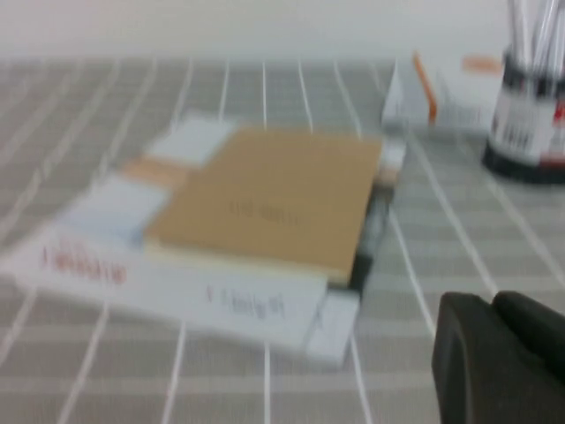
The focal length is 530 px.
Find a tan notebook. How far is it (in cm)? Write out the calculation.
Position in the image: (274, 199)
Edge pixels: (190, 174), (365, 213)
Apparent size = √((365 − 190)² + (213 − 174)²) = 179 px
Actual size ≈ 14.6 cm
Depth = focal length × actual size ÷ apparent size = 530 × 14.6 ÷ 179 = 43.2 cm
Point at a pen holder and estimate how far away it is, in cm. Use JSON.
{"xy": [530, 141], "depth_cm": 44.1}
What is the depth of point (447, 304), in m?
0.112
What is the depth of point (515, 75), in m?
0.436
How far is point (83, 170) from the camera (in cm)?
47.9
